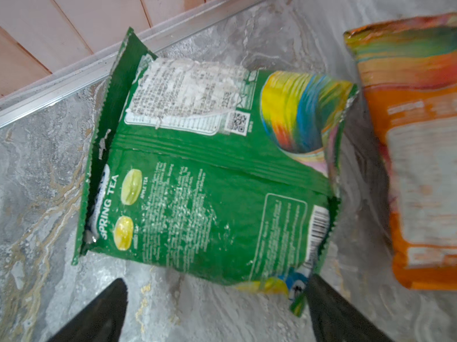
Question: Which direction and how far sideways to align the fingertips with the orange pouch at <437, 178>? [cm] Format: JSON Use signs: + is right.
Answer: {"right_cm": 11.6}

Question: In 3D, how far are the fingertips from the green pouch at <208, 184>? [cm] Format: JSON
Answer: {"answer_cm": 4.8}

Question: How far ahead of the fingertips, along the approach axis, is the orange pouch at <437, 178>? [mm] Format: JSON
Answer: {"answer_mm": 26}

